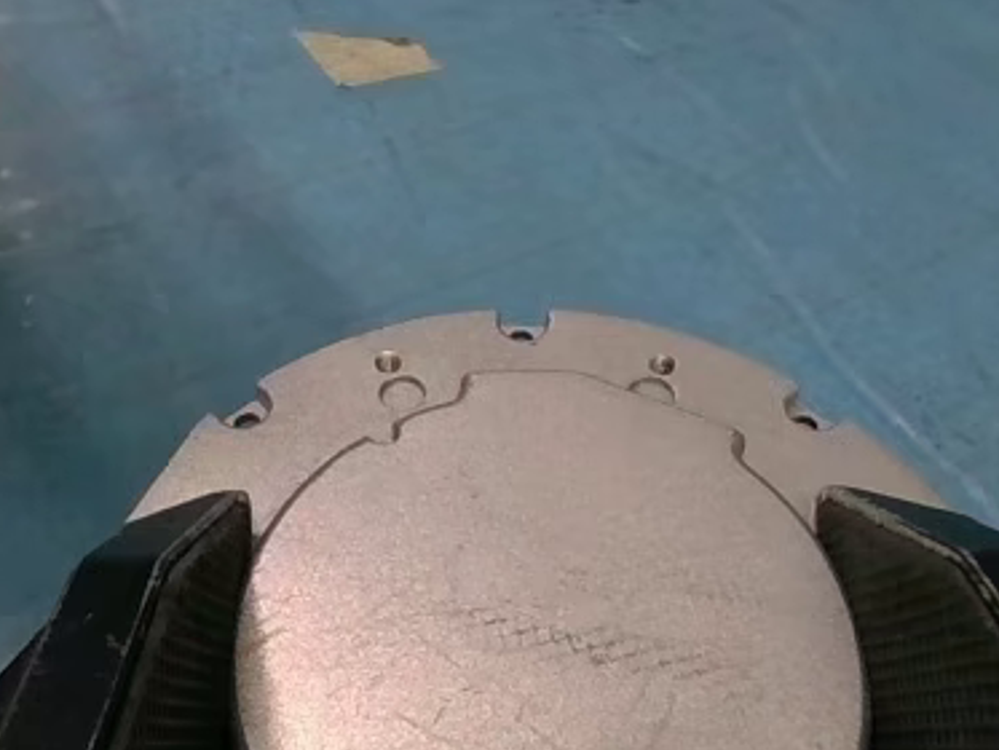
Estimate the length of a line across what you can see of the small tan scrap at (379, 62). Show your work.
Actual size ≈ 2.9 cm
Edge pixels: (312, 57), (437, 68)
Size in pixels = √((437 − 312)² + (68 − 57)²) = 125 px
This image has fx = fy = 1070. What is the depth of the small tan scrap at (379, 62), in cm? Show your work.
Depth = focal length × actual size / size in pixels = 1070 × 2.9 / 125 = 24.8 cm
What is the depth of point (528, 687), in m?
0.086
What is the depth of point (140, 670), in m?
0.073
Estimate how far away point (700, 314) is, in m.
0.185
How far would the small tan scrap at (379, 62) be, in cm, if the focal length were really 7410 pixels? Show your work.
Depth = focal length × actual size / size in pixels = 7410 × 2.9 / 125 = 171.9 cm
